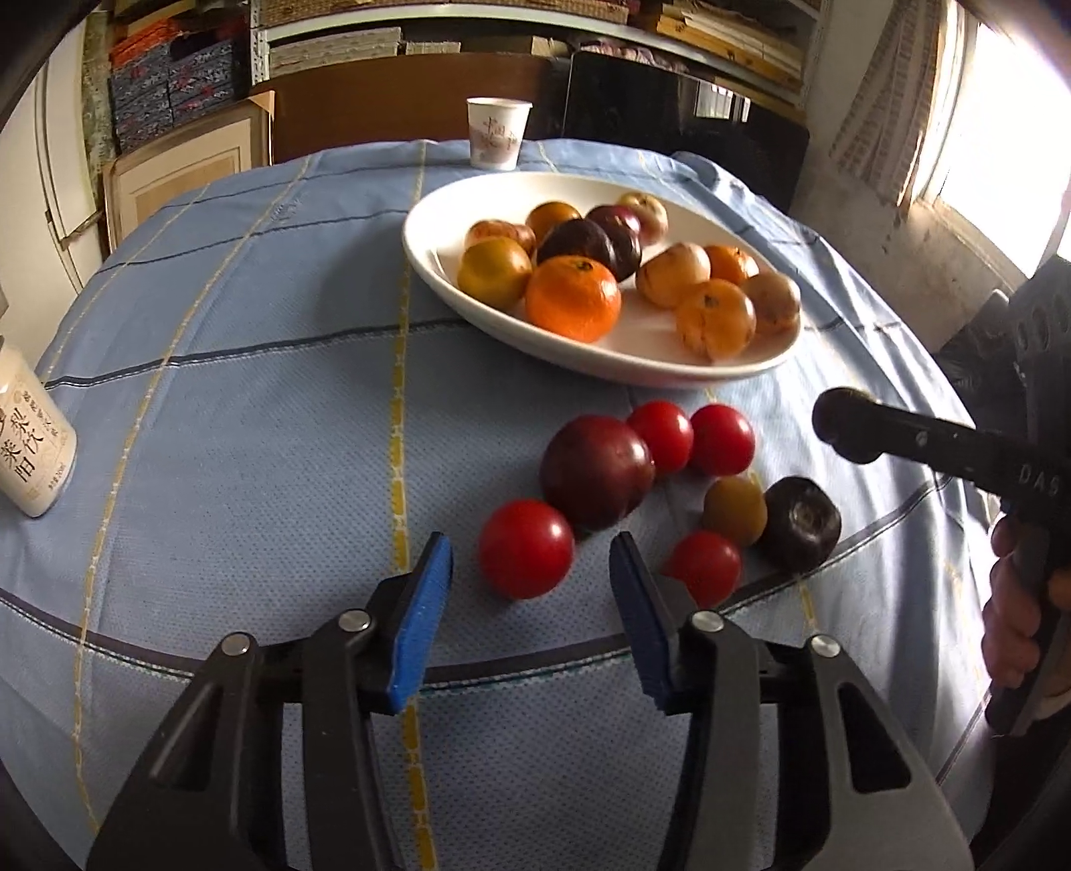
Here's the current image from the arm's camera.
**Question:** Hey, in this wrist-cam shot, is the white plate at (630, 361) down or up from the paper cup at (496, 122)?
**Answer:** down

**Question:** Is the width of the red tomato at (526, 543) too great for fingers that open to 1 cm? Reply YES or NO.
**Answer:** YES

**Question:** Against the paper cup, is the red tomato at (526, 543) down or up in the picture?
**Answer:** down

